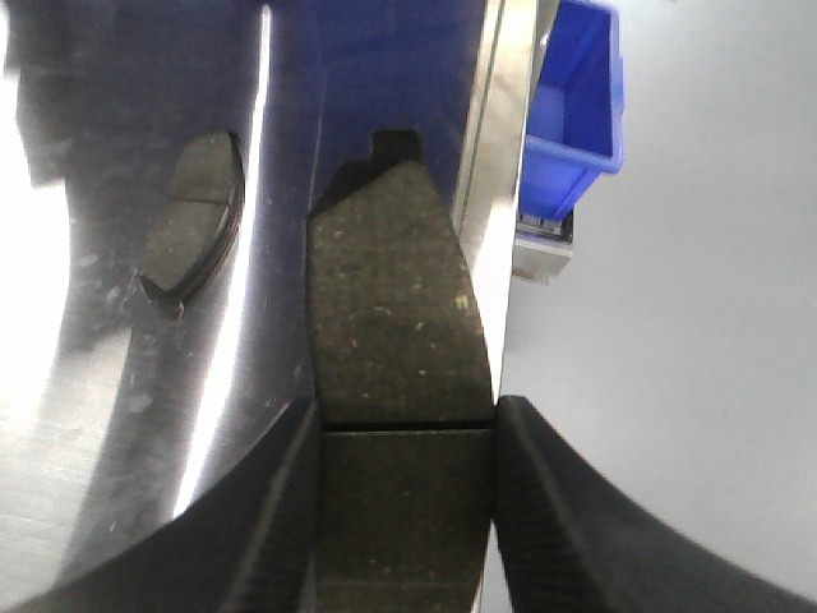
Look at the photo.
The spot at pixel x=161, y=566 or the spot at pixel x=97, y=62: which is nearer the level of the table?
spot at pixel x=97, y=62

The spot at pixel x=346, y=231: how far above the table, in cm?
18.1

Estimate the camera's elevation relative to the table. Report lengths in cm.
28.2

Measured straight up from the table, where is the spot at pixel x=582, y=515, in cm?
20.3

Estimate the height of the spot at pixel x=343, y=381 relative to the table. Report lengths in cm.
16.7

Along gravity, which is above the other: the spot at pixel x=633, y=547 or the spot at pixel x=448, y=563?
spot at pixel x=633, y=547

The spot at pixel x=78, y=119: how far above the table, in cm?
0.0

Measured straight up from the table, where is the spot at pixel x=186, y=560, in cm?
20.6

